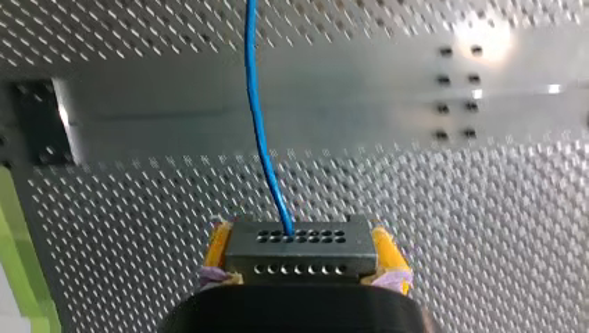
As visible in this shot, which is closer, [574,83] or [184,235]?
[574,83]

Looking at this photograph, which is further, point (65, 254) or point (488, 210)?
point (65, 254)

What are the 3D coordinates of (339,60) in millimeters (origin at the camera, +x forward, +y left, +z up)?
(437, -45, 123)

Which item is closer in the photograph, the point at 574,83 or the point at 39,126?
the point at 574,83

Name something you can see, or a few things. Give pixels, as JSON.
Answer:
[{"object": "black connector", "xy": [299, 240]}]

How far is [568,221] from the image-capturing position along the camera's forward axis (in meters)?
0.492

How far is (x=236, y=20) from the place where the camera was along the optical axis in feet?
1.403

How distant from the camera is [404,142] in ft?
1.524

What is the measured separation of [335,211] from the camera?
1.631ft

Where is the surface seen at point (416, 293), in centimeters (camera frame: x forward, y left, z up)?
(53.4, -15.3, -14.7)

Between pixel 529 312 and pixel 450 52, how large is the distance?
0.352 meters

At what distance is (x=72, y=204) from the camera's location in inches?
19.90

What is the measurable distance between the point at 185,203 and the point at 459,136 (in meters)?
0.323

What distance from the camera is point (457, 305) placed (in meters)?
0.539

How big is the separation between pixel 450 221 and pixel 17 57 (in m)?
0.515

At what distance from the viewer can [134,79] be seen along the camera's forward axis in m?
0.451

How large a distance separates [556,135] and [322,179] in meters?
0.258

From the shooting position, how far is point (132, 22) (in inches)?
17.01
